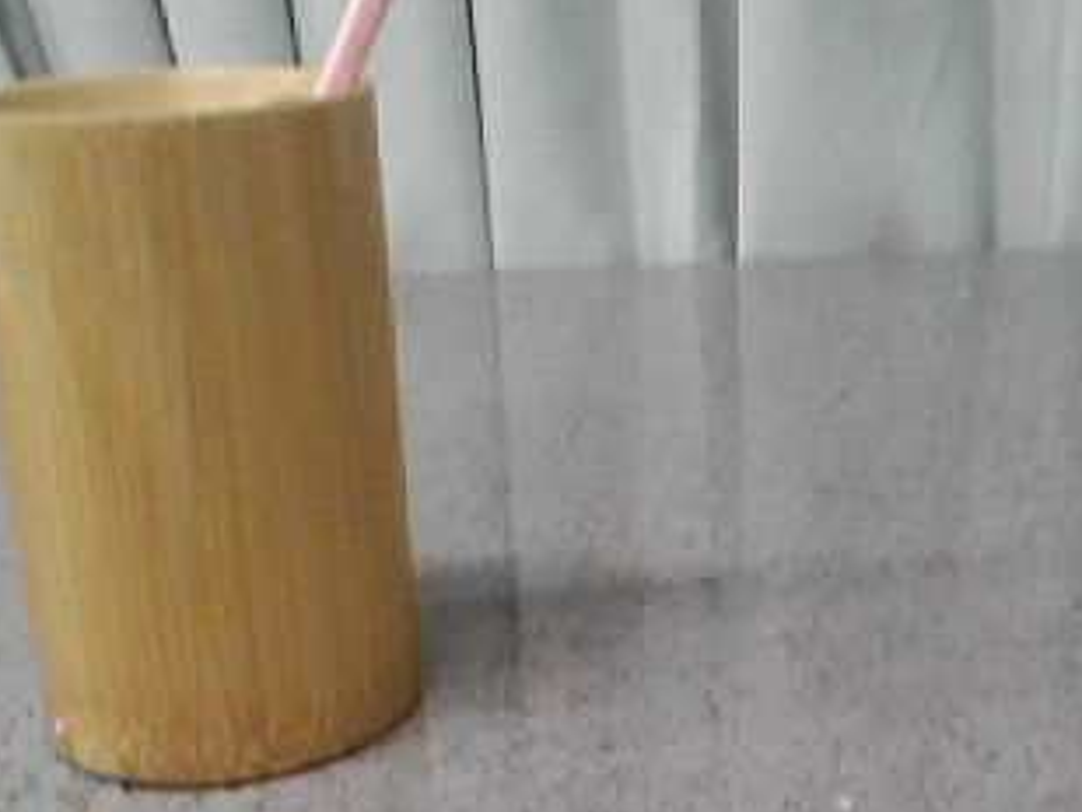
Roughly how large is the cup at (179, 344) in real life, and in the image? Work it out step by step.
Real span: about 15.2 cm
Opposite edges: (155, 71), (220, 782)
Span in the image = sqrt((220 - 155)^2 + (782 - 71)^2) = 714 px
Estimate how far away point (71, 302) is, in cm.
31.1
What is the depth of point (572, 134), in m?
0.747
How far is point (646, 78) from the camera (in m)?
0.743
